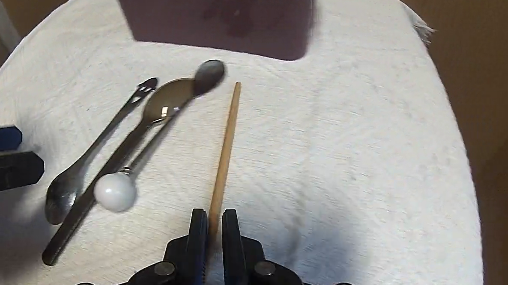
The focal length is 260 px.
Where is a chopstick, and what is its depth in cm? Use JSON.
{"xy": [221, 175], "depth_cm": 14.9}
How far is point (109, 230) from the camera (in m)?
0.138
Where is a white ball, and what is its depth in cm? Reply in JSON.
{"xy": [114, 191], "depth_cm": 13.5}
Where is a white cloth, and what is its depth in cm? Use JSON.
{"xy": [350, 181], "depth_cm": 13.5}
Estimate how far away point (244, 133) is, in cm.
16.4
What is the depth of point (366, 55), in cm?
19.6
